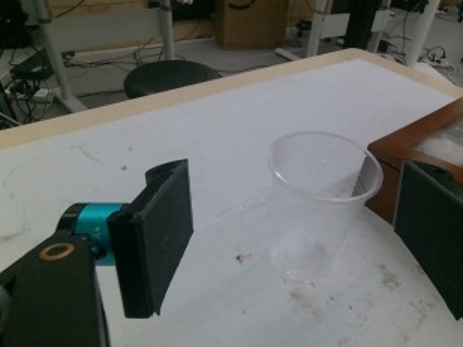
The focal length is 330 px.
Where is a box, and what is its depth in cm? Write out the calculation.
Position in the image: (250, 18)
Edge pixels: (215, 23), (285, 23)
Apparent size = 285 − 215 = 70 px
Actual size ≈ 54.9 cm
Depth = focal length × actual size / apparent size = 330 × 54.9 / 70 = 258.8 cm
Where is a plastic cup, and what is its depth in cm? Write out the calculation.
Position in the image: (325, 169)
Edge pixels: (325, 133), (325, 274)
Apparent size = 274 − 133 = 141 px
Actual size ≈ 10.3 cm
Depth = focal length × actual size / apparent size = 330 × 10.3 / 141 = 24.1 cm
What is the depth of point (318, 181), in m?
0.24
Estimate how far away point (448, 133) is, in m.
0.33
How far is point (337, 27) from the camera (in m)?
2.24
